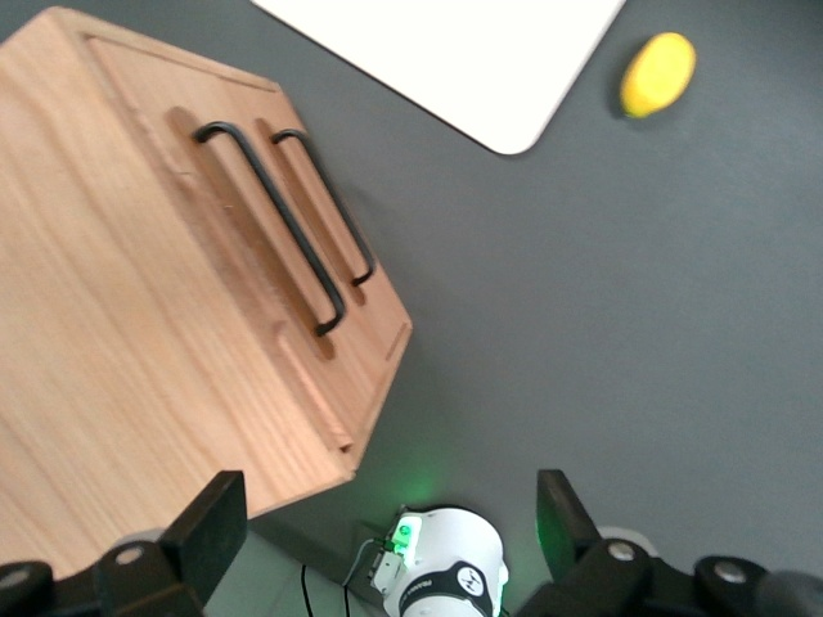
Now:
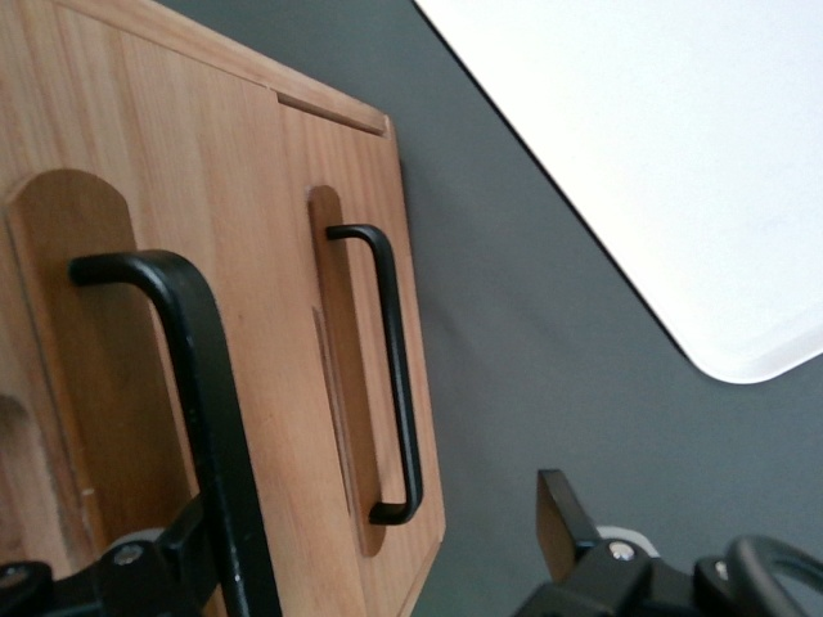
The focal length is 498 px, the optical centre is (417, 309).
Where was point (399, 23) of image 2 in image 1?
[258, 25]
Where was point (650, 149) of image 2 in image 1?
[424, 47]
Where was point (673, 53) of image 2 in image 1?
out of view
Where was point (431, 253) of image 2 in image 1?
[332, 156]
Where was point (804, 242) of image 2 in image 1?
[518, 66]
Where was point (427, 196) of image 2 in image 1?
[316, 122]
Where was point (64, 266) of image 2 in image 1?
[191, 140]
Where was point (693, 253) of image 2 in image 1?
[470, 95]
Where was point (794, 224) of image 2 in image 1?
[509, 59]
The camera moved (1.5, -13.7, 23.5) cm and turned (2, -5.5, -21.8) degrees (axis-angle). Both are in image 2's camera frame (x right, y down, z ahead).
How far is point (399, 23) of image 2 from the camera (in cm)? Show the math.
Same point in image 1: (258, 25)
Lens distortion: small
With the camera's turn undone = (258, 25) rotated by (-2, 5.5, 21.8) degrees = (419, 23)
Shift in x = 419 − 399 = 20 px
Pixels from centre = 419 − 417 = 2 px
Depth = (focal length × move right − pixels from centre × move ahead) / shift = (498 × 1.5 − 2 × 23.5) / 20 = (747 − 47) / 20 = 700 / 20 = 35.0 cm
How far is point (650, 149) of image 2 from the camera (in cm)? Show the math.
Same point in image 1: (424, 47)
Lens distortion: small
With the camera's turn undone = (424, 47) rotated by (-2, 5.5, 21.8) degrees = (564, 95)
Shift in x = 564 − 650 = -86 px
Pixels from centre = 564 − 417 = 147 px
Depth = (focal length × move right − pixels from centre × move ahead) / shift = (498 × 1.5 − 147 × 23.5) / (-86) = (747 − 3454.5) / (-86) = -2707.5 / (-86) = 31.5 cm
